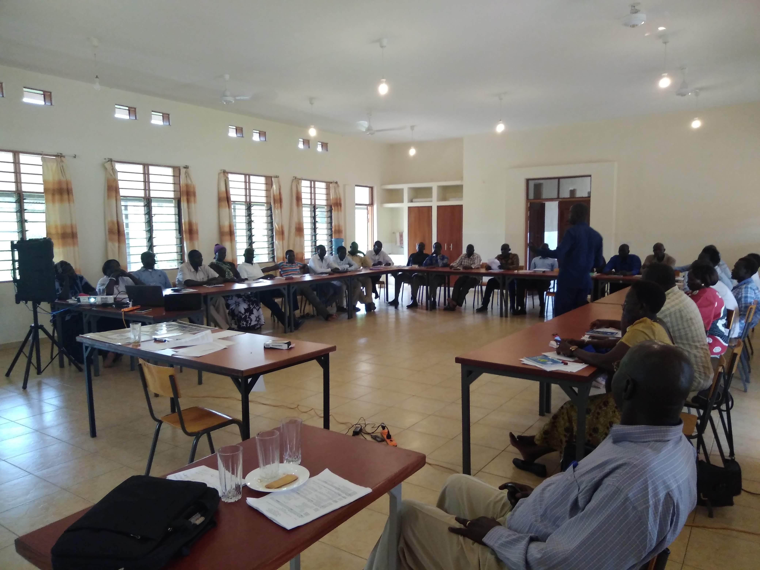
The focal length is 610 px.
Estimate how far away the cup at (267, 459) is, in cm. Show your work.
Endpoints: (267, 430), (267, 483)
Physical size: about 16.1 cm
Apparent size = 483 - 430 = 53 px
Distance from the camera = focal length * physical size / apparent size = 610 * 16.1 / 53 = 185.3 cm
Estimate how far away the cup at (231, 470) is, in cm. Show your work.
Endpoints: (229, 445), (229, 502)
Physical size: about 15.4 cm
Apparent size = 502 - 445 = 57 px
Distance from the camera = focal length * physical size / apparent size = 610 * 15.4 / 57 = 164.8 cm
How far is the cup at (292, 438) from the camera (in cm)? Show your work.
Endpoints: (291, 417), (290, 463)
Physical size: about 14.6 cm
Apparent size = sqrt((291 - 290)^2 + (463 - 417)^2) = 46 px
Distance from the camera = focal length * physical size / apparent size = 610 * 14.6 / 46 = 193.6 cm
